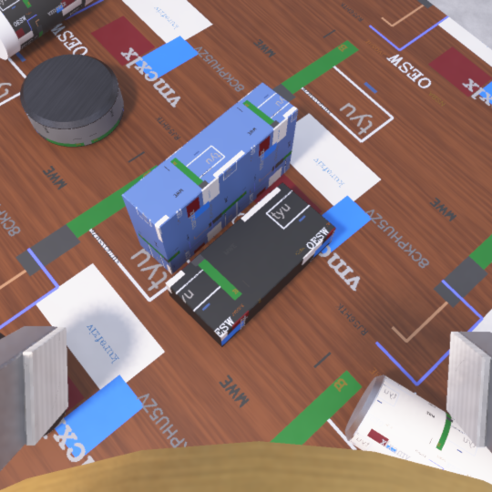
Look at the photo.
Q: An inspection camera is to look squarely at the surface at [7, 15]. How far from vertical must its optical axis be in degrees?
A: 56 degrees.
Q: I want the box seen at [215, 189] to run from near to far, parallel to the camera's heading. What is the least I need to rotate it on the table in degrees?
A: 42 degrees.
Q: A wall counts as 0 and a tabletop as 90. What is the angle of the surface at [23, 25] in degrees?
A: 10 degrees.
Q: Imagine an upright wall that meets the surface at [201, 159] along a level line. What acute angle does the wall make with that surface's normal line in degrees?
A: 0 degrees.
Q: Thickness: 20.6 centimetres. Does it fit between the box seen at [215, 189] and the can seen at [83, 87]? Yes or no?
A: No.
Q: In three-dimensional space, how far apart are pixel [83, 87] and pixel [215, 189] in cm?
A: 17.8 centimetres.
